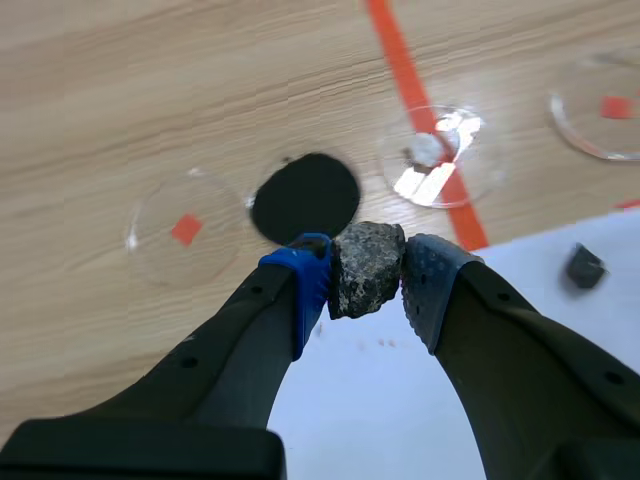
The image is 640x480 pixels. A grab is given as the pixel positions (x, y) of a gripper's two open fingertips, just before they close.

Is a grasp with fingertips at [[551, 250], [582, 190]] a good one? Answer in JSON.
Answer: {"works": false, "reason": "slips"}

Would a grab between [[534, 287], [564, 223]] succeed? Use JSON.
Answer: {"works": false, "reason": "slips"}

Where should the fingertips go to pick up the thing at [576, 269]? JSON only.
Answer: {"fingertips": [[551, 286], [600, 254]]}

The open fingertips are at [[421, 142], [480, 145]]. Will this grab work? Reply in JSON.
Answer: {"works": false, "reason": "finger_hits_object"}

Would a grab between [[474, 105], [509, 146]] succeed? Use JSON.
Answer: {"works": false, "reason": "misses"}

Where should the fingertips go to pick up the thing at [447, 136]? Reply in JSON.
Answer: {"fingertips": [[435, 111], [436, 194]]}

